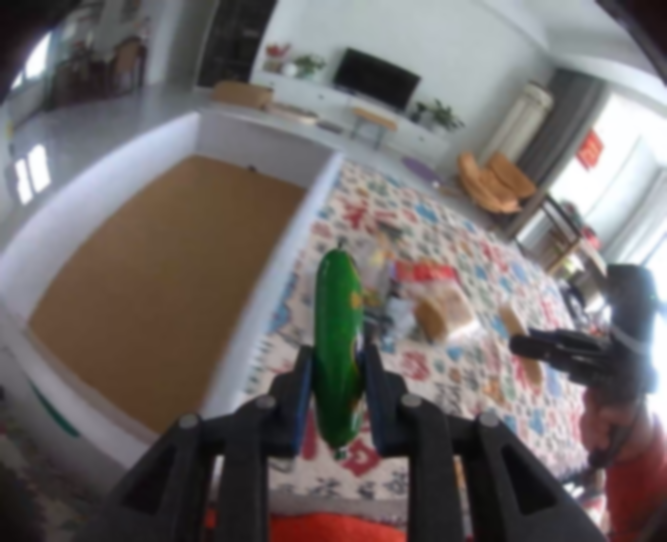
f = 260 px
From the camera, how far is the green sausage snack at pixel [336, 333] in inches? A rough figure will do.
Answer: 4
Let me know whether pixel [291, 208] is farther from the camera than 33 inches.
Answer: No.
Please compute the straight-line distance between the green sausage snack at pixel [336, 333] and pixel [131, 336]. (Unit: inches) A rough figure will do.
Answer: 9
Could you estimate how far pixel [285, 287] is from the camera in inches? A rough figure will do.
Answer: 13
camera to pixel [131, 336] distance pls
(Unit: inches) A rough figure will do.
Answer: 8
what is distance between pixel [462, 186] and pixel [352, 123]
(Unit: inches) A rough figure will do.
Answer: 53
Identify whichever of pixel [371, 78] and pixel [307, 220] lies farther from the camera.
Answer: pixel [371, 78]
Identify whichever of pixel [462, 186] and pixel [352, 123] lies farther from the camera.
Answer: pixel [352, 123]
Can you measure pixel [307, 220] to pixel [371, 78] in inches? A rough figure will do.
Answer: 112
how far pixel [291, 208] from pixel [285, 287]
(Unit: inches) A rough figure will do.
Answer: 6
